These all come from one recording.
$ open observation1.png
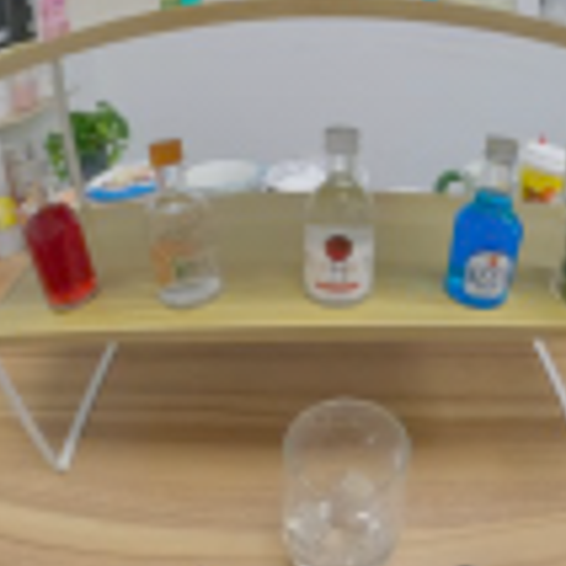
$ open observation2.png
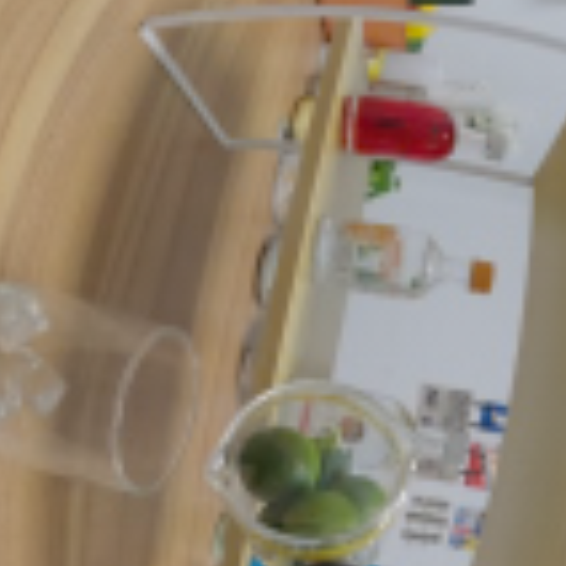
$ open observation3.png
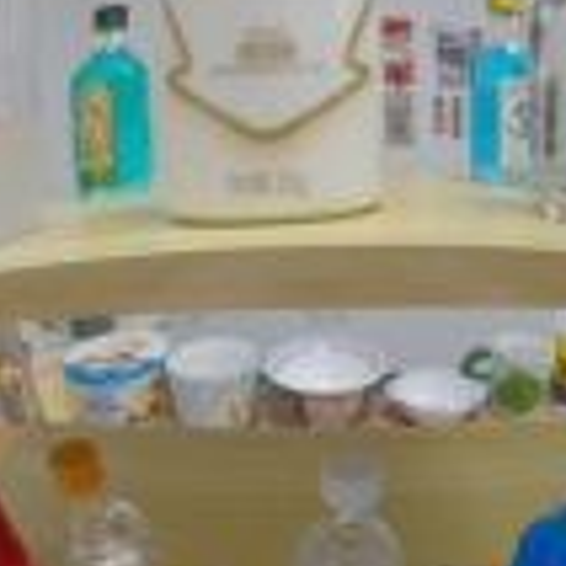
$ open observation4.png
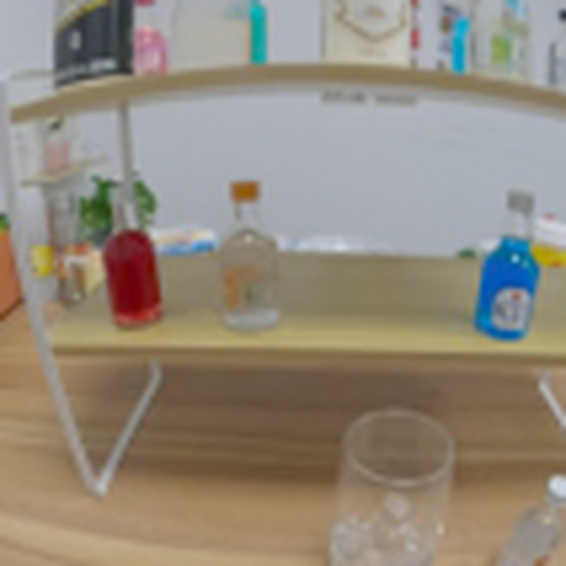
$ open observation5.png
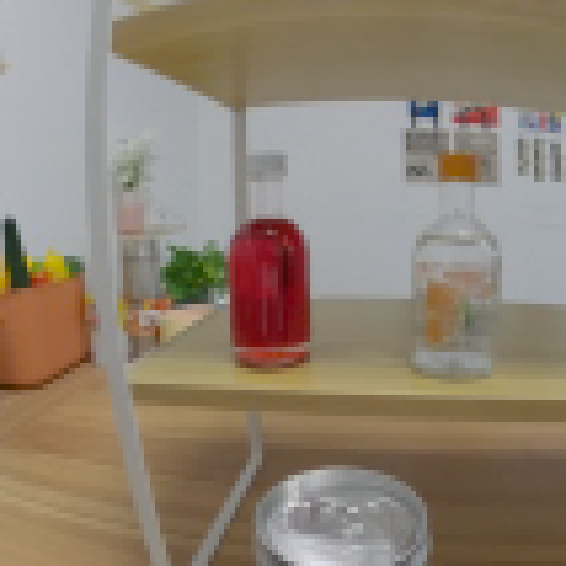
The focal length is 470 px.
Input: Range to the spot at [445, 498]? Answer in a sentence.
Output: It's roughly 13.3 inches from the lens.
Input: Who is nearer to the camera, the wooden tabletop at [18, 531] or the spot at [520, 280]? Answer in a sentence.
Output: It looks like the wooden tabletop at [18, 531] is nearer.
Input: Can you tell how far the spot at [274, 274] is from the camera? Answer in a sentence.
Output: I'd say 8.1 inches.
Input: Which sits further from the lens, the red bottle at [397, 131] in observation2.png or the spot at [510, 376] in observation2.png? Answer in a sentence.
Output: That's the spot at [510, 376] in observation2.png.
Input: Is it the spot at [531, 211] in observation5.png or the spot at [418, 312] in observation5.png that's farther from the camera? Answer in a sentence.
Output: The spot at [531, 211] in observation5.png is further away.
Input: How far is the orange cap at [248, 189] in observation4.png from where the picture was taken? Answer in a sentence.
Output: The orange cap at [248, 189] in observation4.png sits about 11.3 inches away.
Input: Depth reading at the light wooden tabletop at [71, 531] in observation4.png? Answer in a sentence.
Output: The camera is 12.8 inches from the light wooden tabletop at [71, 531] in observation4.png.
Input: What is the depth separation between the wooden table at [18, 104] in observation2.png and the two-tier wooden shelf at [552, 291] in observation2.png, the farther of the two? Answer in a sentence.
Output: Depth difference is 3.3 inches.
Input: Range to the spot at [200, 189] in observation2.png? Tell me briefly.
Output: Depth: 17.9 inches.
